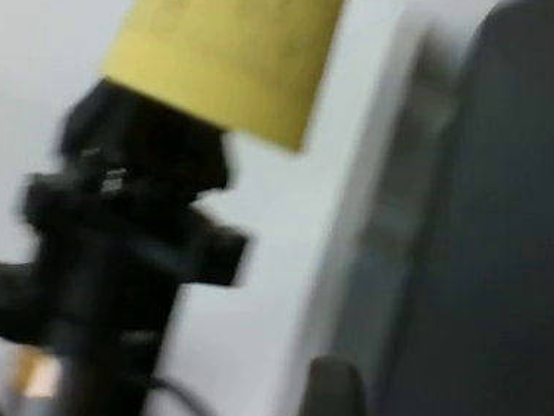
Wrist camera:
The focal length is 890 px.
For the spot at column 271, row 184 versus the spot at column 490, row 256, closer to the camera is the spot at column 490, row 256.
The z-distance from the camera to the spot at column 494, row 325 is 60.6 cm.
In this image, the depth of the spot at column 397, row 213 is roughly 92.9 cm.
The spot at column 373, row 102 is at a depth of 87.5 cm.
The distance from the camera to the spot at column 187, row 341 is 102.5 cm.
